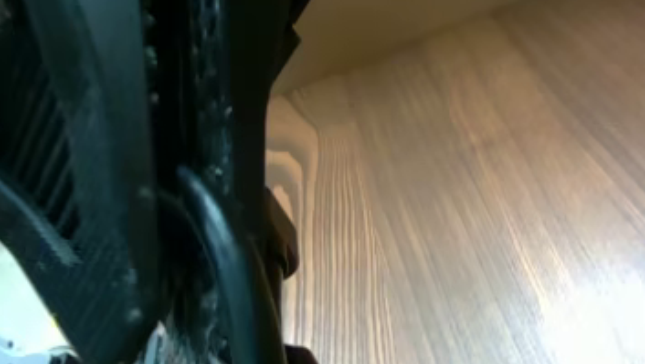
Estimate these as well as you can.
Find the real distance, not the image one, between the spot at pixel (527, 313) and the spot at pixel (360, 75). (Unit: m) Answer in JSON.
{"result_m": 0.445}
Tell me how far it is between the spot at pixel (130, 216) and the spot at pixel (114, 326). (Unit: m) Answer in JSON.
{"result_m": 0.013}
camera to the spot at pixel (260, 99) distance pls
(Unit: m) Answer in JSON.
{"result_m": 0.092}
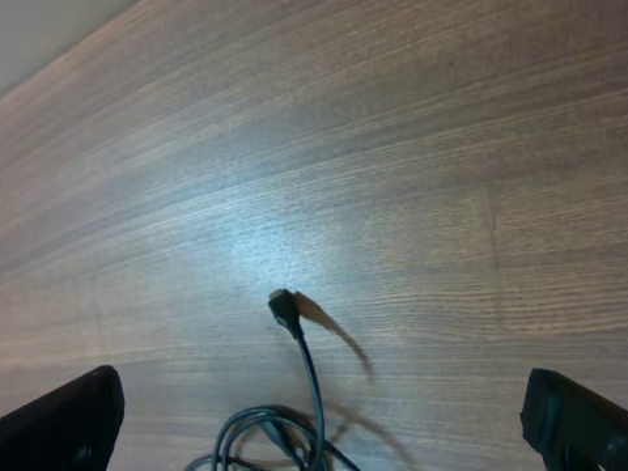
Find the real distance, not the image one, between the spot at pixel (399, 258) and the plug seen at (284, 310). (Unit: m) Answer in JSON.
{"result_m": 0.109}
Tell me how far it is between the spot at pixel (569, 249) and the spot at pixel (13, 450). (Unit: m) Answer in JSON.
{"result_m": 0.280}
camera to the spot at pixel (270, 380) distance pls
(Unit: m) Answer in JSON.
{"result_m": 0.374}
